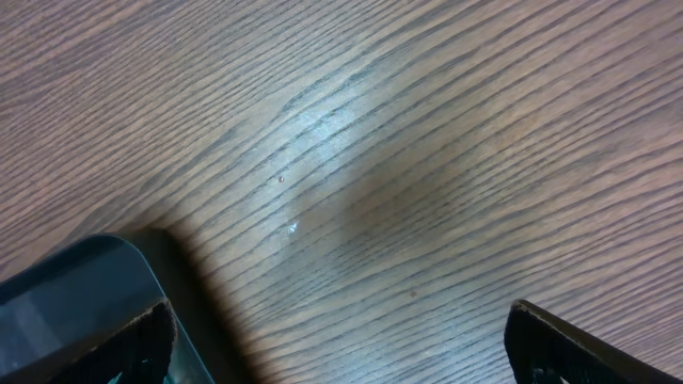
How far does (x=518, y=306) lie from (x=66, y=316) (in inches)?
11.02

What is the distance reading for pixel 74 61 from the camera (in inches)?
8.41

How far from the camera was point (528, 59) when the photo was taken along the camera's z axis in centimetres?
19.5

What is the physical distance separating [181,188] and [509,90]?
20.7 cm

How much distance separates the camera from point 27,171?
225mm

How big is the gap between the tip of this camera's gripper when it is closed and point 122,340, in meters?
0.051

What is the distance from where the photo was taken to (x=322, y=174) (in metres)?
0.212

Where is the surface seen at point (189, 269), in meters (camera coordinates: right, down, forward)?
(-0.097, 0.052, 0.225)

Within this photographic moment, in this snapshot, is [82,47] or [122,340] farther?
[82,47]

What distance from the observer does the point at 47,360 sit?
0.061m

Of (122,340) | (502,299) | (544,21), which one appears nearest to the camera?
(122,340)

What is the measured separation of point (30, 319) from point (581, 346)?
31.6 centimetres

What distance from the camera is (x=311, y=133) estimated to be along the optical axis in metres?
0.209

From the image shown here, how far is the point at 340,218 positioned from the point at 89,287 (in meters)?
0.177

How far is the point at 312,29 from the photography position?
0.201 metres

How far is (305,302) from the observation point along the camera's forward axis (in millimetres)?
224

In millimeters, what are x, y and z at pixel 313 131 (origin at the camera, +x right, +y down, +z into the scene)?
(-15, -35, 209)

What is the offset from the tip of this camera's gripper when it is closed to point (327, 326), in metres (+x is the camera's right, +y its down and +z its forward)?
(-0.007, 0.054, 0.131)

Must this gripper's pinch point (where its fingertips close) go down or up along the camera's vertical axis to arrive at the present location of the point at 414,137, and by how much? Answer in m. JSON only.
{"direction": "up", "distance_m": 0.067}

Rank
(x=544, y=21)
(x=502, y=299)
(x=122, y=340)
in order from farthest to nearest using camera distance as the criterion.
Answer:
(x=502, y=299)
(x=544, y=21)
(x=122, y=340)

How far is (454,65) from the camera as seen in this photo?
199 millimetres

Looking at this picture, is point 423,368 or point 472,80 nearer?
point 472,80

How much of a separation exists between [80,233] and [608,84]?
339 mm

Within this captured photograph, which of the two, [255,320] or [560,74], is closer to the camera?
[560,74]

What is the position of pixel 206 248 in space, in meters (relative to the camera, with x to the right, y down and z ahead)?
(-0.085, 0.037, 0.224)

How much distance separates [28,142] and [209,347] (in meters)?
0.177

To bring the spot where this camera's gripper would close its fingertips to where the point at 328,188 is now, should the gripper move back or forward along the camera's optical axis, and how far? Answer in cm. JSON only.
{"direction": "forward", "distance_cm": 11.8}
